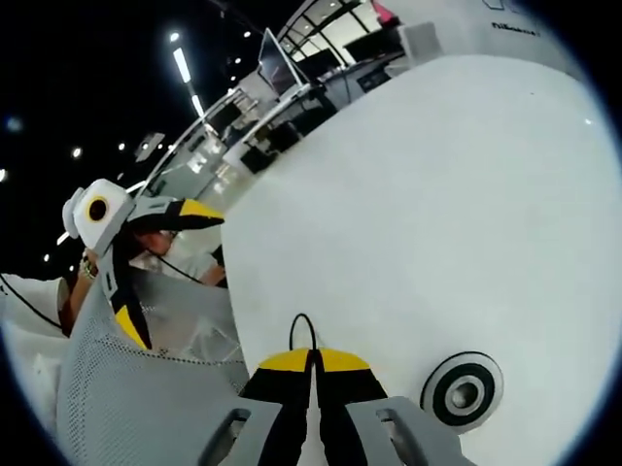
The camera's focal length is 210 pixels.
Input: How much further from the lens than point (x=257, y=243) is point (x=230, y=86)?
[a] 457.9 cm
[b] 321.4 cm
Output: [b] 321.4 cm
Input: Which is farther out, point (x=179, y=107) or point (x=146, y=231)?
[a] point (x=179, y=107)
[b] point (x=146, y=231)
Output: [a] point (x=179, y=107)
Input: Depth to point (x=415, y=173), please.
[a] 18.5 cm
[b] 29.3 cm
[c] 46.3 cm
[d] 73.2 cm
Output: [a] 18.5 cm
